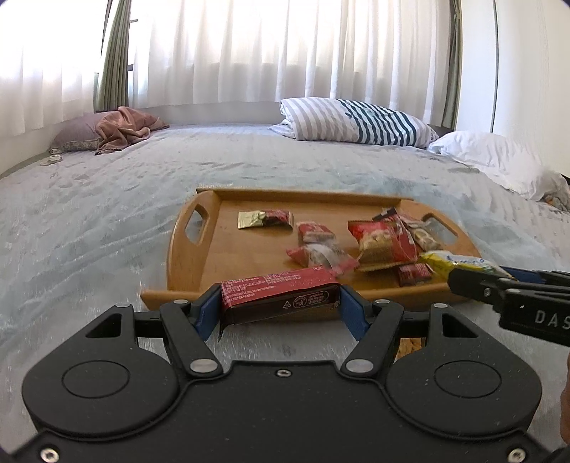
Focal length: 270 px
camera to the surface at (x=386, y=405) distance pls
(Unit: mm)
45 millimeters

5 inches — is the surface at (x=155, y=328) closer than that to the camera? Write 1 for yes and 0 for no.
1

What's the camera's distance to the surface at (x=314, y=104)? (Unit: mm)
1235 millimeters

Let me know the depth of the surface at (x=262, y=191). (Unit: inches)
16.4 inches

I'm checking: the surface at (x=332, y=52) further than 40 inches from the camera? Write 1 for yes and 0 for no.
1

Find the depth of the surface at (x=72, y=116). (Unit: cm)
93.9 centimeters

